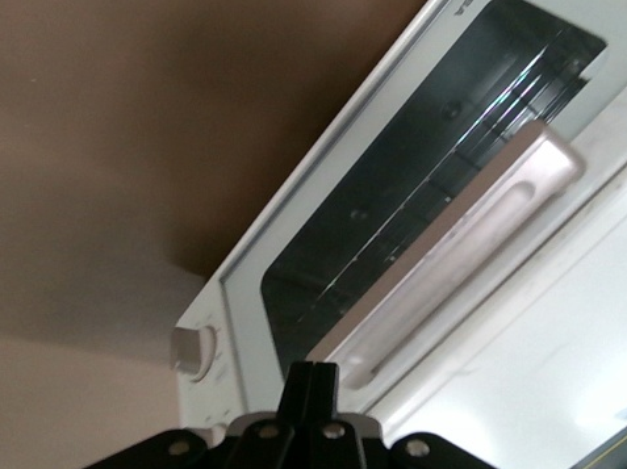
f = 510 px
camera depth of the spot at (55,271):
374 millimeters
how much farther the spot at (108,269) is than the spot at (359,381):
168 millimeters
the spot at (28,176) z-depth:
322 millimeters
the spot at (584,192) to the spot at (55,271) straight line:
346 millimeters
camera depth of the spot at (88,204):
346 millimeters
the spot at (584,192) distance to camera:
172 millimeters
